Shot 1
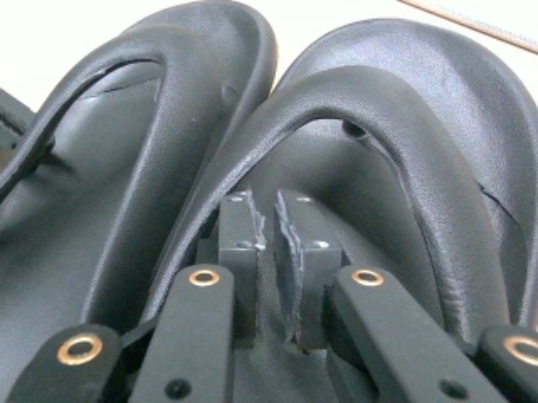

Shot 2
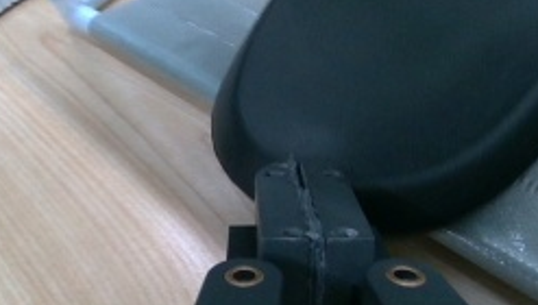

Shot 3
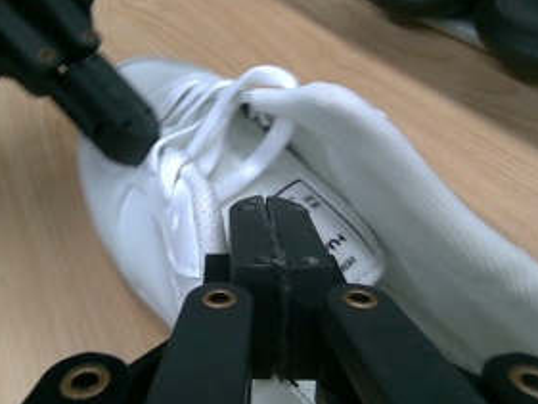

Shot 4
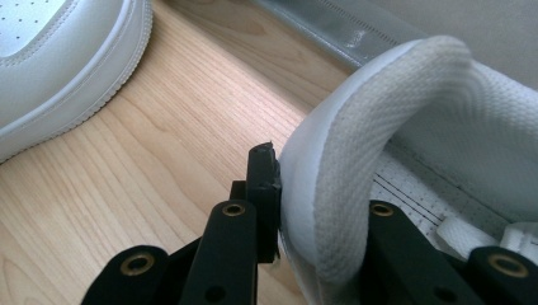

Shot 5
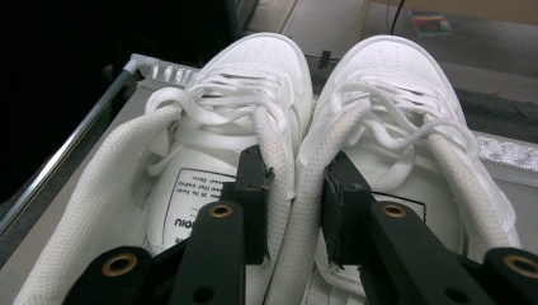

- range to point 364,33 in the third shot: 29 centimeters
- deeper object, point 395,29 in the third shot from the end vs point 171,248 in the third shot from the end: point 395,29 in the third shot from the end
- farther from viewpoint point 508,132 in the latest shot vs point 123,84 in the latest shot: point 508,132 in the latest shot
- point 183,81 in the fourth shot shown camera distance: 19 centimeters
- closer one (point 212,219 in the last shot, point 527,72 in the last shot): point 212,219 in the last shot
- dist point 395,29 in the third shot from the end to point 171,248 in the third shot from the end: 23 centimeters
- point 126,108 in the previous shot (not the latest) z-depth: 19 centimeters
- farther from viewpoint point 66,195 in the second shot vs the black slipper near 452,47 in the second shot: point 66,195 in the second shot
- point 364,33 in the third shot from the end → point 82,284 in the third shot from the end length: 24 centimeters
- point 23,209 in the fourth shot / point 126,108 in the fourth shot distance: 9 centimeters
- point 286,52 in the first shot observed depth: 20 centimeters
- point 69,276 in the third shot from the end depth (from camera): 22 centimeters
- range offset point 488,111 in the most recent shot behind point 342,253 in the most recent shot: 105 centimeters
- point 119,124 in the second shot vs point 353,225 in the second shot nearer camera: point 353,225 in the second shot
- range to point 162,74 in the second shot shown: 19 centimeters
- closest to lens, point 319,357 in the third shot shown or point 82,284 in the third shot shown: point 319,357 in the third shot shown
